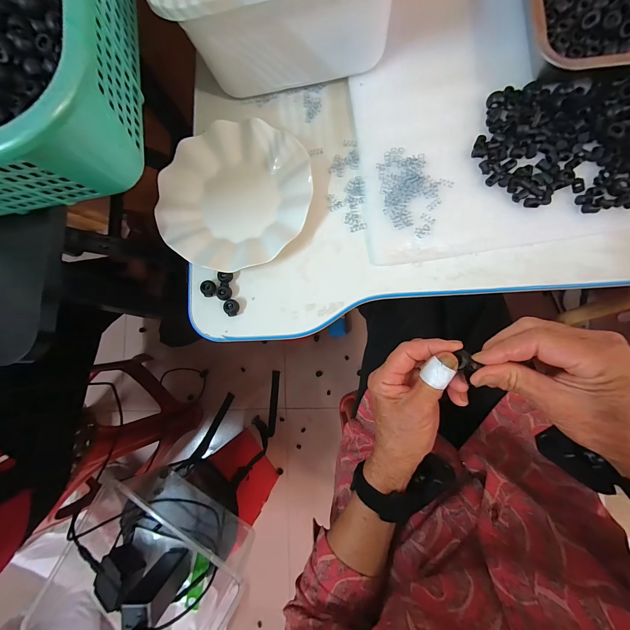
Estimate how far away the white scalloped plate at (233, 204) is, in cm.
33.9
